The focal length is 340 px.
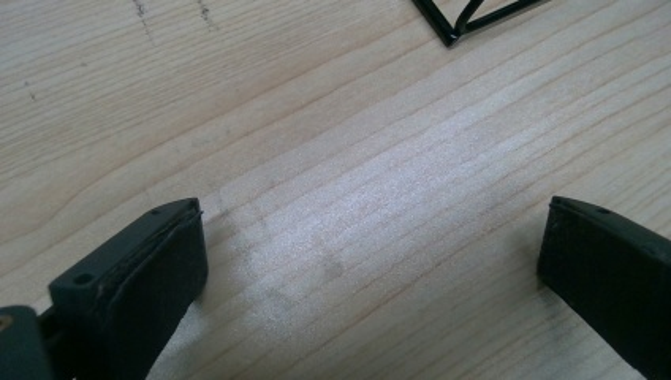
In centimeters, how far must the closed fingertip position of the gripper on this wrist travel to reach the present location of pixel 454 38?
6.7

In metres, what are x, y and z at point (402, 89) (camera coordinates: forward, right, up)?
(0.115, 0.022, 0.034)

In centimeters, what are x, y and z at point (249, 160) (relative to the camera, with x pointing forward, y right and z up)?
(10.9, -2.7, 0.9)

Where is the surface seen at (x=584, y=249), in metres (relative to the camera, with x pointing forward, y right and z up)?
(0.073, 0.053, -0.013)

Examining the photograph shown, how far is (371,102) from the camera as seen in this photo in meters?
0.114

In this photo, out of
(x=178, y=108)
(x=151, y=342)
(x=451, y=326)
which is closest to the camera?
(x=151, y=342)

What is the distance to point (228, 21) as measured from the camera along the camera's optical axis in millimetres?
125

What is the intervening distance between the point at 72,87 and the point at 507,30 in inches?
6.06

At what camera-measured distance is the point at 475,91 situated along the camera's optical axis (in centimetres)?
11.5

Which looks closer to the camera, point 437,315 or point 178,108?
point 437,315

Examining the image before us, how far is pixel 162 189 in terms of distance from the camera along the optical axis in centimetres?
10.7

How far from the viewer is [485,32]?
0.121 metres

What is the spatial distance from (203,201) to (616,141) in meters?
0.131

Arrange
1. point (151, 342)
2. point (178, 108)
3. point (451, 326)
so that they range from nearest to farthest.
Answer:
1. point (151, 342)
2. point (451, 326)
3. point (178, 108)

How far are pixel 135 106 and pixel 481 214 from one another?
118 millimetres

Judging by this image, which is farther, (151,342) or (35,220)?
(35,220)

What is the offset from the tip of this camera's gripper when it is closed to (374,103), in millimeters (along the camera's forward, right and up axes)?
(0, 3, 36)

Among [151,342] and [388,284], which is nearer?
[151,342]

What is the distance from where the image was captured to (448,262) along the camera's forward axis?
3.89 inches

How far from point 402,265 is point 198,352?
6.1 cm

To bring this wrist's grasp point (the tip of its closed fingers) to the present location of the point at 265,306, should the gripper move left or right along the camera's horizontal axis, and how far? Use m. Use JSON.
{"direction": "left", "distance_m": 0.029}

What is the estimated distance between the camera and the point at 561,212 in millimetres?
78

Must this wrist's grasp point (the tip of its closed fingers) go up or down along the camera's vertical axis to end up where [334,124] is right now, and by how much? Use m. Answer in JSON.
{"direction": "up", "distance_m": 0.029}

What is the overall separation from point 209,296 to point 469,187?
0.083 meters

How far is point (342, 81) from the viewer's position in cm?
11.7

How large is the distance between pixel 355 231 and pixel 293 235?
0.018 metres

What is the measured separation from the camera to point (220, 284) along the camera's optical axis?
0.098 meters
